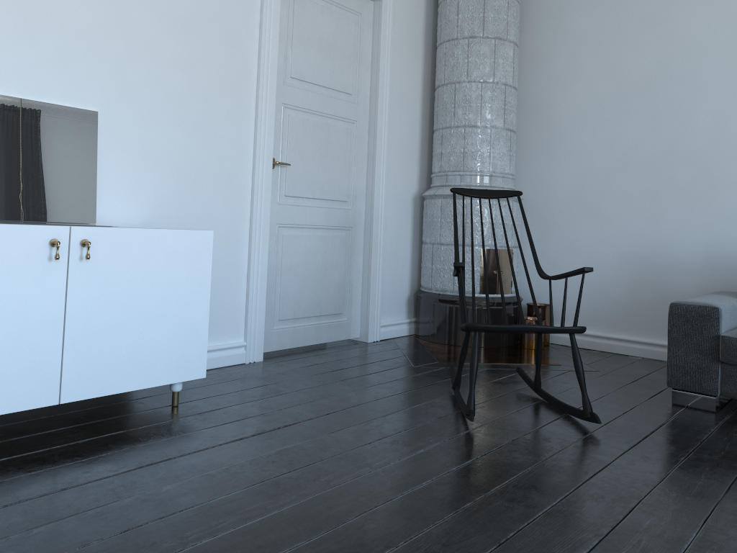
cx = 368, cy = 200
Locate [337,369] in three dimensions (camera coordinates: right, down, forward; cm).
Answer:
(-17, 91, 343)

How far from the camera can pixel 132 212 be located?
2.98m

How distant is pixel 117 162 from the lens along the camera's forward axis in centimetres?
292

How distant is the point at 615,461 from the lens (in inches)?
86.0

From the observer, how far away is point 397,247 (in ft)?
15.0

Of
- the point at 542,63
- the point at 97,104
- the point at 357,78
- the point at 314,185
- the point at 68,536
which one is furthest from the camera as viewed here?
the point at 542,63

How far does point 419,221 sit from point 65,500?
3.35 m

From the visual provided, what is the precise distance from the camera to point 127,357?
237cm

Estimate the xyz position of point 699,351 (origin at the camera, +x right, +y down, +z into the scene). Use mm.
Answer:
(1516, 691, 2906)

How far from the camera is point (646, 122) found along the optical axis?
13.9 ft

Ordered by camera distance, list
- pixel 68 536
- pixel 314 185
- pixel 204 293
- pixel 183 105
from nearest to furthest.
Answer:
1. pixel 68 536
2. pixel 204 293
3. pixel 183 105
4. pixel 314 185

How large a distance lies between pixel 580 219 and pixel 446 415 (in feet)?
7.53

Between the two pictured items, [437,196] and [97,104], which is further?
[437,196]

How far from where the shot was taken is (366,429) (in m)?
2.42

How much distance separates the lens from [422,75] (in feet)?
15.7

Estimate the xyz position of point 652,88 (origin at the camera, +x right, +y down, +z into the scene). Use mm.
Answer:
(1890, -750, 4219)

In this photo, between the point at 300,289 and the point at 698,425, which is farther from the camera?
the point at 300,289

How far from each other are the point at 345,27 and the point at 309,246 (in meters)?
1.47

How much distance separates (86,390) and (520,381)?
2.11 metres

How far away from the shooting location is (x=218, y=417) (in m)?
2.49

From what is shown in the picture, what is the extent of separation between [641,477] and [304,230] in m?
2.38

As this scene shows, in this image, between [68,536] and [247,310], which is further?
[247,310]

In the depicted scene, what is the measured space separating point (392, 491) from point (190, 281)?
1.19 meters
